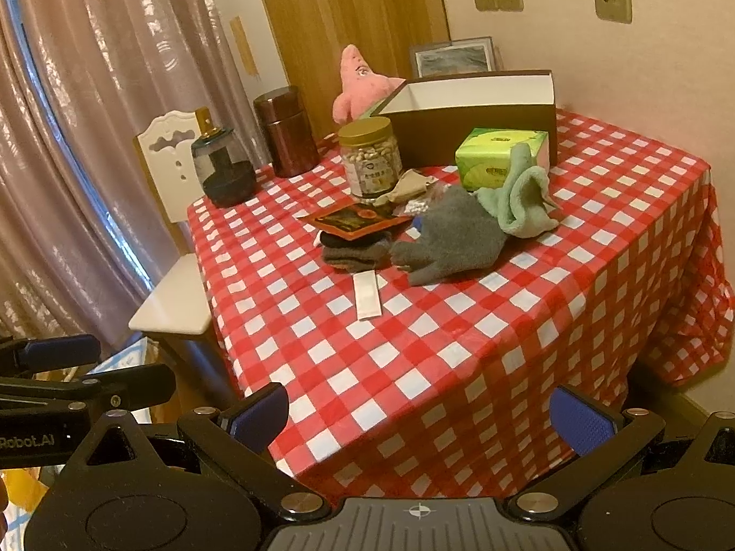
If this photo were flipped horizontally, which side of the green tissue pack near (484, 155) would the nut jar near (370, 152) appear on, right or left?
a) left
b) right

b

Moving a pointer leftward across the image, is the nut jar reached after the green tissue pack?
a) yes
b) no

a

